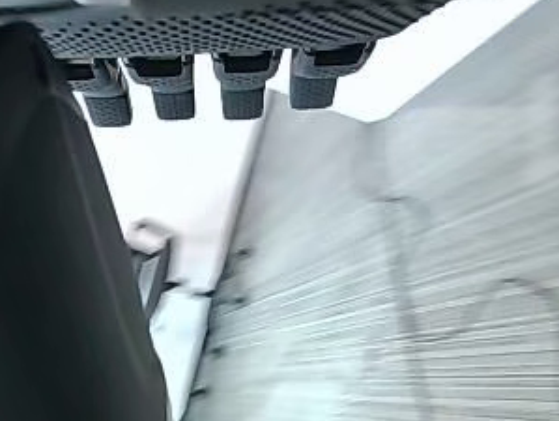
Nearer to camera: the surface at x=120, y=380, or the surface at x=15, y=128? surface at x=15, y=128
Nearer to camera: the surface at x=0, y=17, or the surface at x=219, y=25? surface at x=0, y=17
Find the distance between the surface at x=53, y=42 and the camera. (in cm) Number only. 7.6
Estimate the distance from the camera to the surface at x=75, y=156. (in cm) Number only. 6.3
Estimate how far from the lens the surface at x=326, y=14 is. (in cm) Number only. 7.9
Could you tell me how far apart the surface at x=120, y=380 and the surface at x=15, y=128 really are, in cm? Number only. 3.7
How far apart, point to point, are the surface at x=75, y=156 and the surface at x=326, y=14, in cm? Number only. 4.0
